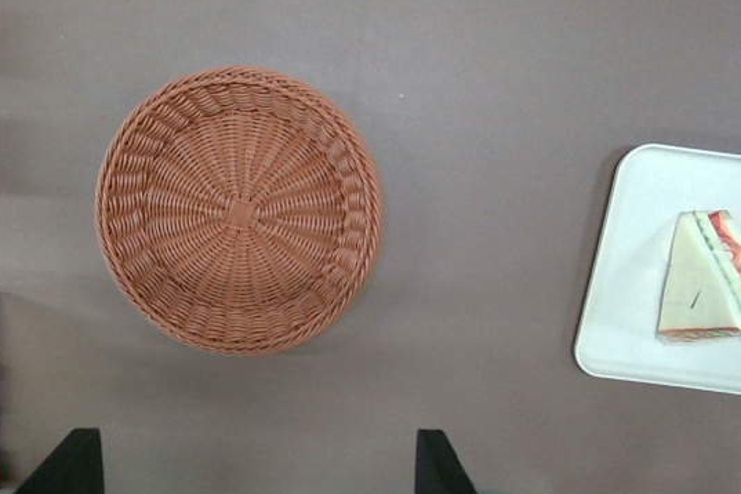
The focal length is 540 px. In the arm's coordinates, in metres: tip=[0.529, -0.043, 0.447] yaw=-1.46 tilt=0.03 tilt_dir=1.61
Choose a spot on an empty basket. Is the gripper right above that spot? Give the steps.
Empty basket: pixel (238, 209)
Spot straight below the gripper: (303, 250)
Offset right in the image ≈ -0.070 m
Offset up in the image ≈ 0.046 m
Image right, in the arm's axes = (cos(yaw), sin(yaw)) = (cos(-1.46), sin(-1.46)) = (0.111, -0.994)
Image up, in the arm's axes = (-sin(yaw), cos(yaw)) = (0.994, 0.111)
Move = offset right × image right + offset up × image up = -0.070 × (0.111, -0.994) + 0.046 × (0.994, 0.111) = (0.038, 0.075) m
Target = tip + move = (0.529, -0.043) + (0.038, 0.075) = (0.567, 0.032) m
Distance to move = √(0.038² + 0.075²) = 0.084 m
Lined up (within 0.02 m)? 0.084 ≥ 0.02, so no
